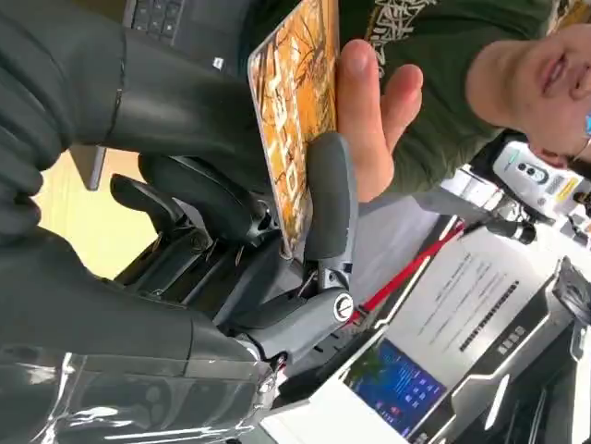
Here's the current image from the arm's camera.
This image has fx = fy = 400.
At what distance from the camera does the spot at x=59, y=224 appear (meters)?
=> about 0.545 meters
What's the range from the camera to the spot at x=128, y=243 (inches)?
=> about 26.1 inches
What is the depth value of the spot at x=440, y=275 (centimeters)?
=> about 695.8 centimeters
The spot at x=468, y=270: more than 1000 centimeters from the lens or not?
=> no
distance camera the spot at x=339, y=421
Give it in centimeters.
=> about 357.8 centimeters
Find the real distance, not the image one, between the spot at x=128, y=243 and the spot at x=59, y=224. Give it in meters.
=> about 0.129 meters
